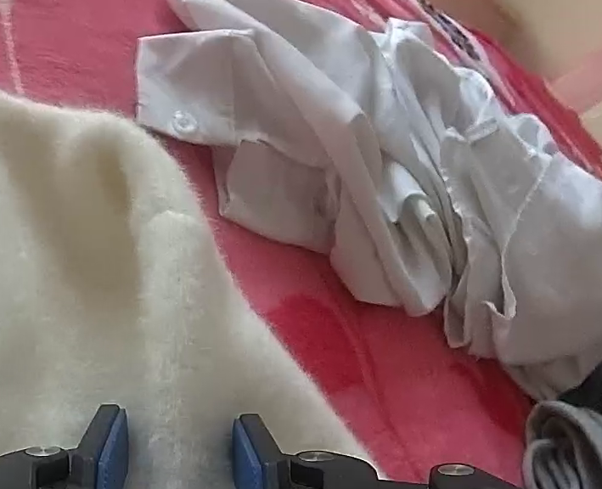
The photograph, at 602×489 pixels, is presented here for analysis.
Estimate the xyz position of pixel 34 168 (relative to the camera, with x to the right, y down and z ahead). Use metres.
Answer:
(-0.070, -0.021, 0.156)

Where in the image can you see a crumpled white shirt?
[391, 145]

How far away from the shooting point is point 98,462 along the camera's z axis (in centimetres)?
9.8

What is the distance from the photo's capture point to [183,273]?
149 mm

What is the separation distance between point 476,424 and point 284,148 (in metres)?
0.156

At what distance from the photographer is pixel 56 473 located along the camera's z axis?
0.091 metres

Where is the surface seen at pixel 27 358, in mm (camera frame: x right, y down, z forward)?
(-62, 26, 133)

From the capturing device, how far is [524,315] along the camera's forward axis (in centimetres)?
31.4

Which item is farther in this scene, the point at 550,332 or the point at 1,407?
the point at 550,332

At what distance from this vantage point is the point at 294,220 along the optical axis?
0.256m

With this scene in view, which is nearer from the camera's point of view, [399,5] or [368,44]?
[368,44]

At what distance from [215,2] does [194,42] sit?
3.0cm

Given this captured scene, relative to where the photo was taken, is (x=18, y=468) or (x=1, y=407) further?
(x=1, y=407)

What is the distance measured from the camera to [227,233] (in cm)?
23.3

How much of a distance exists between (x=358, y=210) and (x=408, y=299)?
0.051 metres

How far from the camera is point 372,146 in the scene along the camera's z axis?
9.81 inches

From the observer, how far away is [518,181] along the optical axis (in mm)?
333

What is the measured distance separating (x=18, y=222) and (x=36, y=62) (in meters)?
0.083
